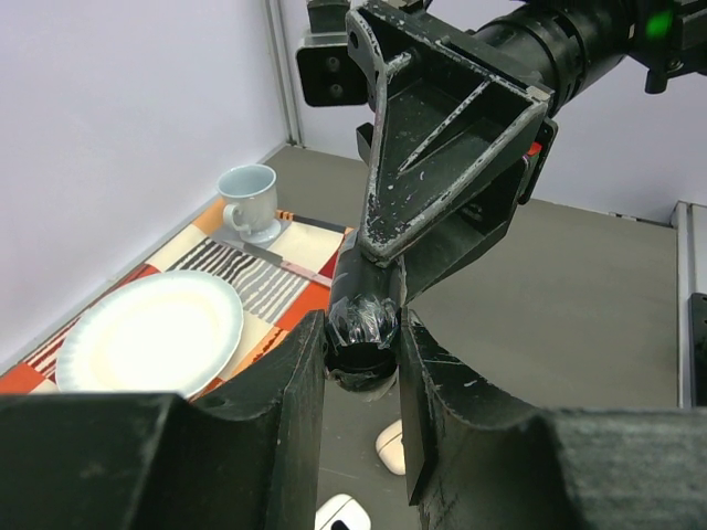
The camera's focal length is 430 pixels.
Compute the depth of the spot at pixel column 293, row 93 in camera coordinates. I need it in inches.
34.6 inches
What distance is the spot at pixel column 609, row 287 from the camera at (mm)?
559 millimetres
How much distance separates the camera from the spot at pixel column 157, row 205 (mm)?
693 millimetres
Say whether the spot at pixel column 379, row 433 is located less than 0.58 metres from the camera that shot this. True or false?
True
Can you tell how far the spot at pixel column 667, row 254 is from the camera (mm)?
598 millimetres
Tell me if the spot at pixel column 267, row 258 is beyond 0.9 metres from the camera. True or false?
False
